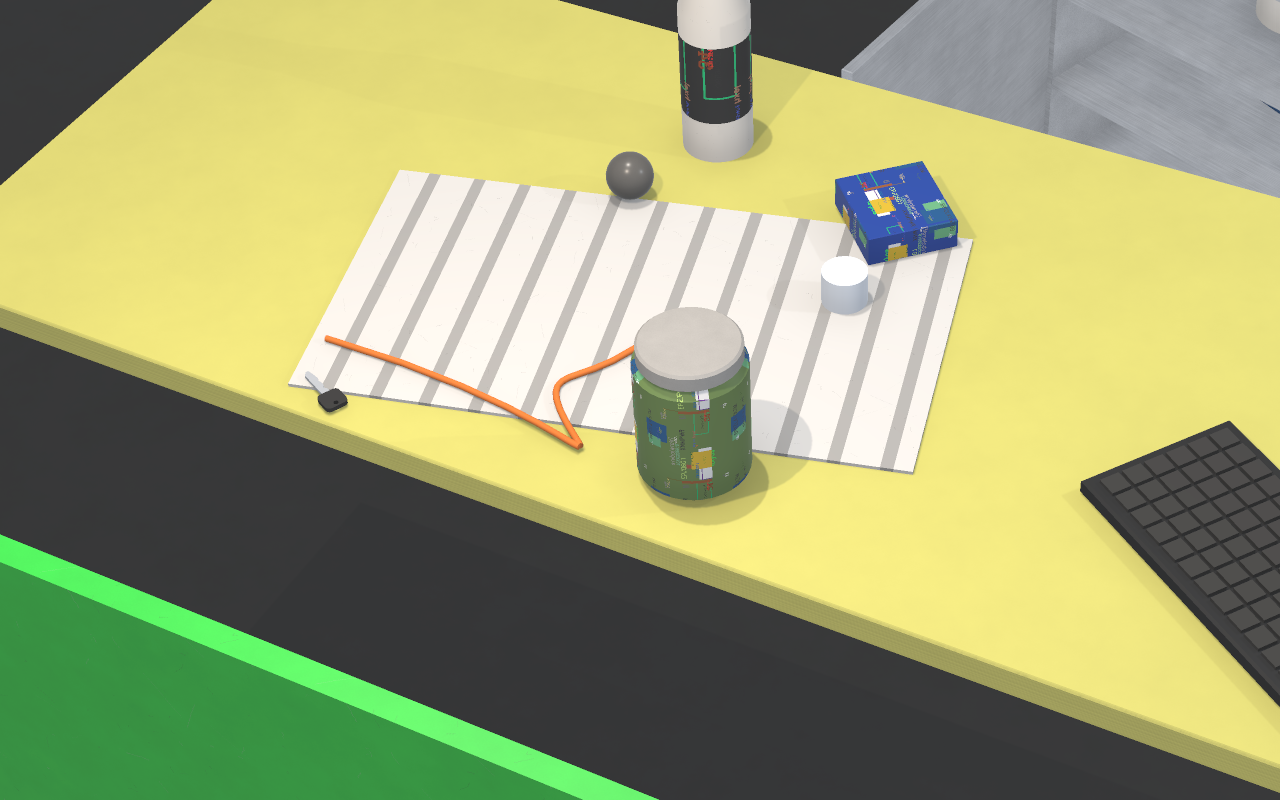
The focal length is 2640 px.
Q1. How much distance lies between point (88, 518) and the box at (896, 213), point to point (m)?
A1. 1.50 meters.

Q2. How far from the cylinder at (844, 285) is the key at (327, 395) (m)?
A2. 0.41 meters.

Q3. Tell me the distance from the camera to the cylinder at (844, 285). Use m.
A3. 2.05 meters.

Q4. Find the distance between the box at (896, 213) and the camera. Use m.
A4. 2.11 meters.

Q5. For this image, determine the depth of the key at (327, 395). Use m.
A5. 2.02 meters.

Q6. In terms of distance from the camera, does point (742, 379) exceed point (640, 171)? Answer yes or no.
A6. No.

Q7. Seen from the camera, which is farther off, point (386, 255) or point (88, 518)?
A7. Point (88, 518).

